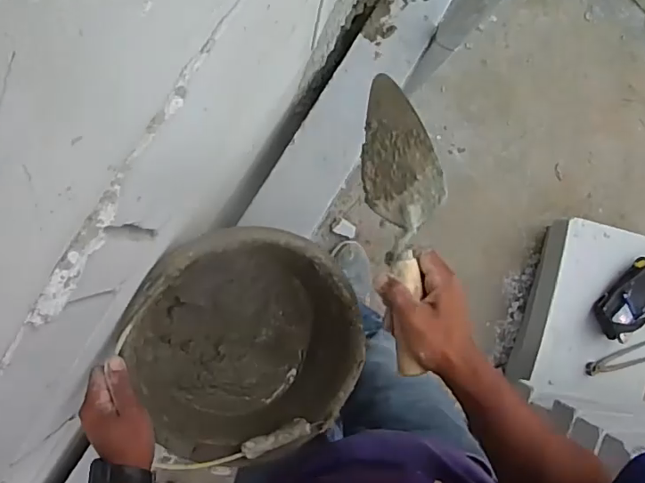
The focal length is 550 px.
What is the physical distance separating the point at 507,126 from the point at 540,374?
0.679 m

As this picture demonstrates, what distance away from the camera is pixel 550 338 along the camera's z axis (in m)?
1.263

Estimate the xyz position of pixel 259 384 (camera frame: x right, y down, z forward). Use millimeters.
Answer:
(-77, 187, 692)

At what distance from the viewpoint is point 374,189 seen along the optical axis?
1.944 ft

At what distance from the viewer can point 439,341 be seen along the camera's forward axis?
19.73 inches

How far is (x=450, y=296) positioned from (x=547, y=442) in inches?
6.74

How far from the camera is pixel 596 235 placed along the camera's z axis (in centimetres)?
125.7

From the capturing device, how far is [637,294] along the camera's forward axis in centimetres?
123.5

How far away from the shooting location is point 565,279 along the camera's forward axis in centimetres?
125.4

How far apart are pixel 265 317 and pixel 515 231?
3.121 ft

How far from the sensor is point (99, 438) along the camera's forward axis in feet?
1.651

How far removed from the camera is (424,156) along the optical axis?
0.558 meters

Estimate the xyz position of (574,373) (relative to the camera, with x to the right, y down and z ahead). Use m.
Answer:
(0.634, 0.349, 1.249)

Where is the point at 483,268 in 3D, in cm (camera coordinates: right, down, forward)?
(43.5, 8.0, 143.9)

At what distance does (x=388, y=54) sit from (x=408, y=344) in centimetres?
47.6

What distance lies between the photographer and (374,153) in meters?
0.580
